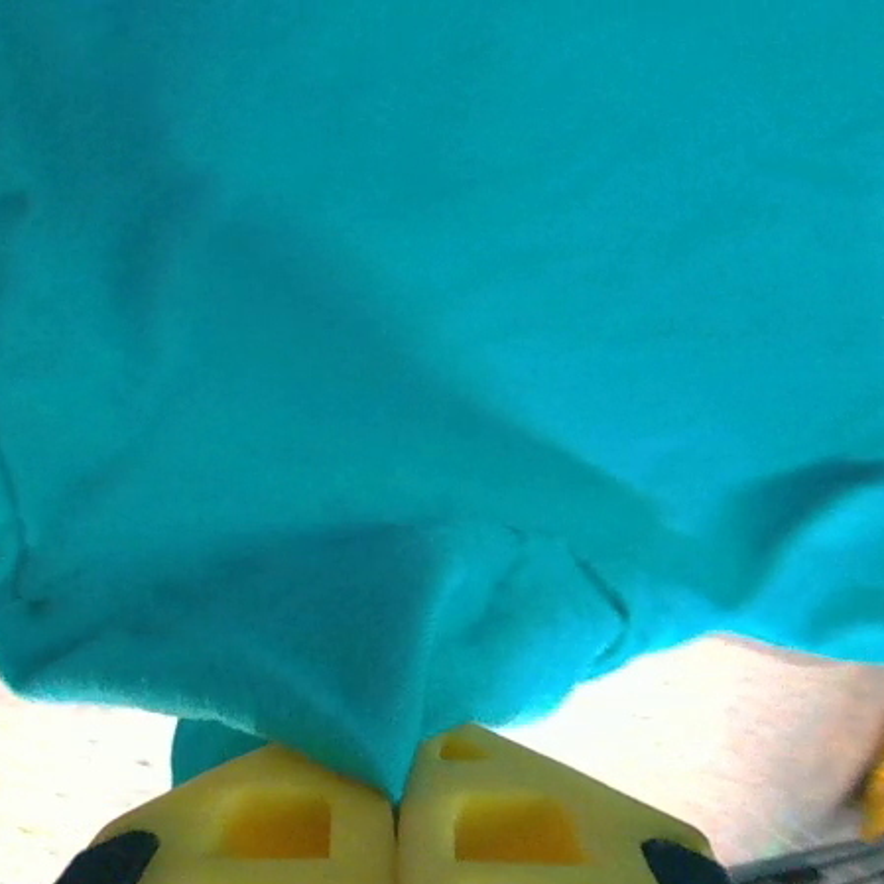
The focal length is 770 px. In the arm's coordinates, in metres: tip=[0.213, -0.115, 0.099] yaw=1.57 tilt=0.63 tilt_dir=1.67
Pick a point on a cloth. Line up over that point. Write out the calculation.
Cloth: pixel (347, 493)
Where the gripper would land: (150, 496)
Error right in the picture ~ 0.048 m
Error up in the picture ~ -0.012 m
Picture right, in the arm's axes = (cos(yaw), sin(yaw)) = (cos(1.57), sin(1.57)) = (0.001, 1.000)
Picture up, in the arm's axes = (-sin(yaw), cos(yaw)) = (-1.000, 0.001)
Move = error right * picture right + error up * picture up = 0.048 * (0.001, 1.000) + (-0.012) * (-1.000, 0.001) = (0.012, 0.048) m
Goal = tip + move = (0.213, -0.115) + (0.012, 0.048) = (0.225, -0.067) m
Length of the move = sqrt(0.012**2 + 0.048**2) = 0.049 m
Lined up already (within 0.02 m)? 0.049 >= 0.02, so no
